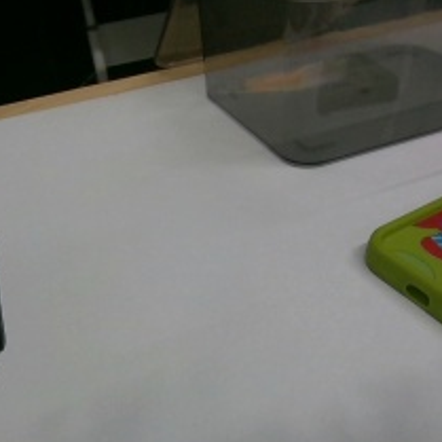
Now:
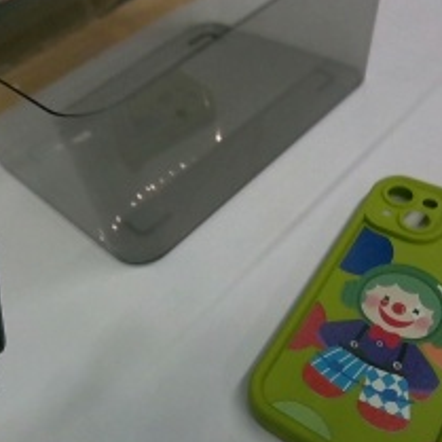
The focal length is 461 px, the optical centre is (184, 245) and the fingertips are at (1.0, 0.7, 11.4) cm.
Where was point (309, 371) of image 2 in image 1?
[428, 241]
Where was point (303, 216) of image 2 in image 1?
out of view
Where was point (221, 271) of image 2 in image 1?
[367, 184]
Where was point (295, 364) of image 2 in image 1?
[416, 235]
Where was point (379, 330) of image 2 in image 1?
out of view
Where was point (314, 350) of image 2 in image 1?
[437, 231]
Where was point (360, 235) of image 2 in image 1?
out of view
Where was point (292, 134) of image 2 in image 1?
out of view
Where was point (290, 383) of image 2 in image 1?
[408, 244]
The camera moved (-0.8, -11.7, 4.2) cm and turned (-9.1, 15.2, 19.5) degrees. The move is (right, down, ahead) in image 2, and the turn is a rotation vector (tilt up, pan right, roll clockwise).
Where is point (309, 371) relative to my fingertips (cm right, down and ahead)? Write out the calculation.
In image 1: (428, 241)
Lens distortion: small
Corrected for the turn = (428, 241) rotated by (9.1, -15.2, -19.5) degrees = (268, 115)
Disparity in y = 115 - 371 = -256 px
Pixels from centre = 115 - 245 = -130 px
Depth = (focal length * move down - pixels from centre * move ahead) / disparity = (461 * (-11.7) - (-130) * 4.2) / (-256) = (-5393.7 - (-546)) / (-256) = -4847.7 / (-256) = 18.9 cm
Right of the camera = (x - centre x) * depth / focal length = (309 - 184) * 18.9 / 461 = 5.1 cm
Down from the camera = (y - centre y) * depth / focal length = (371 - 245) * 18.9 / 461 = 5.2 cm
Offset = (right, down, depth) - fingertips = (5.1, 5.2, 18.9) - (1.0, 0.7, 11.4) = (4.1, 4.5, 7.5) cm
Between the fingers? no
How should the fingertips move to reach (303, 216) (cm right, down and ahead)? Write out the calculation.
In image 1: out of view, so can't triangulate
Depth by eye ~ 25.2 cm
Right of the camera = (x - centre x) * depth / focal length = (303 - 184) * 25.2 / 461 = 6.5 cm
Down from the camera = (y - centre y) * depth / focal length = (216 - 245) * 25.2 / 461 = -1.6 cm
Offset = (right, down, depth) - fingertips = (6.5, -1.6, 25.2) - (1.0, 0.7, 11.4) = (5.5, -2.3, 13.8) cm
Between the fingers? no
